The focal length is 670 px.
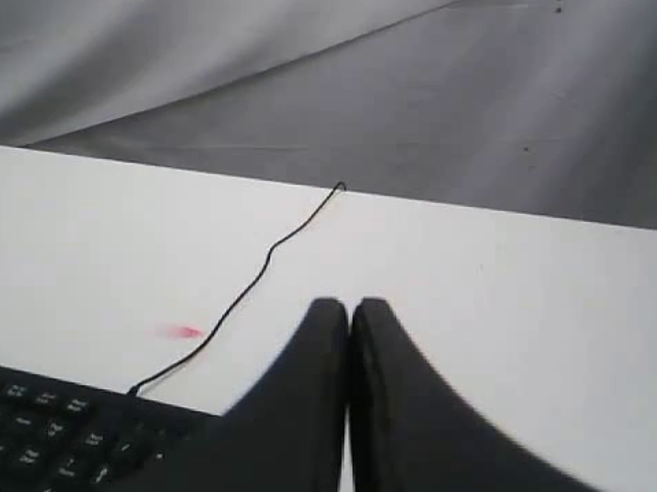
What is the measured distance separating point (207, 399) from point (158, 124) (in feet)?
3.171

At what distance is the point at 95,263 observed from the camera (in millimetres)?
571

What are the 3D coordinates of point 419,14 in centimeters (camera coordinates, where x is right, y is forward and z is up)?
(15.3, 111.4, 39.1)

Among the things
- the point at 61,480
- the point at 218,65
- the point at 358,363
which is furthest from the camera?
the point at 218,65

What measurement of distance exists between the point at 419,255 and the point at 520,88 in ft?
2.150

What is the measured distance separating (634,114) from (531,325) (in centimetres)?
76.9

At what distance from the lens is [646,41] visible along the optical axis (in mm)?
1078

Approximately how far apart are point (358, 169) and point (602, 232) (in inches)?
25.54

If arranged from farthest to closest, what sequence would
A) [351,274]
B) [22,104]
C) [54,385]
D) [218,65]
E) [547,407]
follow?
[22,104], [218,65], [351,274], [547,407], [54,385]

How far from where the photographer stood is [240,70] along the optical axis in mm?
1217

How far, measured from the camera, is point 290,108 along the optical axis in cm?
124.0

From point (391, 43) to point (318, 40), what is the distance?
0.419 feet

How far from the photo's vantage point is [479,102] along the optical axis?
3.848ft

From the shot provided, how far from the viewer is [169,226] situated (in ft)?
2.096

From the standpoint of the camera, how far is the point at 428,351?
48.8cm

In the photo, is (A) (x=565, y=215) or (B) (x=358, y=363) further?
(A) (x=565, y=215)

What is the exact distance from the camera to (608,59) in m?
1.102

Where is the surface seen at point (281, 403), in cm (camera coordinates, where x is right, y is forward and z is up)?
(-0.6, 8.3, -1.9)

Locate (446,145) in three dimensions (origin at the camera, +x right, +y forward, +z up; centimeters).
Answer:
(21.6, 122.1, 18.3)

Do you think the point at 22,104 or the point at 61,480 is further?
the point at 22,104

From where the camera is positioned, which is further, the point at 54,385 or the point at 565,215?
the point at 565,215

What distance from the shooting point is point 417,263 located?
1.967 feet

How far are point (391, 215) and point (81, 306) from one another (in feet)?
1.019
